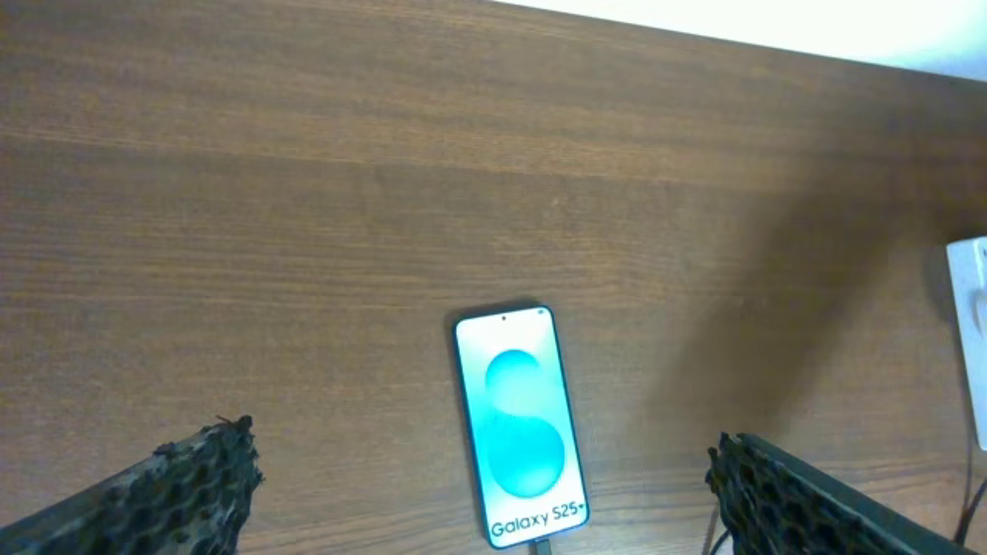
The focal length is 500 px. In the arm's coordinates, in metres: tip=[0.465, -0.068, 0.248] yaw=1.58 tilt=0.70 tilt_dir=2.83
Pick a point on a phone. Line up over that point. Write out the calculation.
Phone: at (509, 353)
Where the gripper would land: (393, 401)
Gap right in the image ≈ 0.078 m
Gap up in the image ≈ 0.034 m
Image right, in the arm's axes = (cos(yaw), sin(yaw)) = (cos(1.58), sin(1.58)) = (-0.009, 1.000)
Image up, in the arm's axes = (-sin(yaw), cos(yaw)) = (-1.000, -0.009)
Move = gap right × image right + gap up × image up = 0.078 × (-0.009, 1.000) + 0.034 × (-1.000, -0.009) = (-0.035, 0.078) m
New position = tip + move = (0.465, -0.068) + (-0.035, 0.078) = (0.430, 0.010) m
Length of the move = √((-0.035)² + 0.078²) = 0.085 m
Lined up already (within 0.02 m)? 0.085 ≥ 0.02, so no
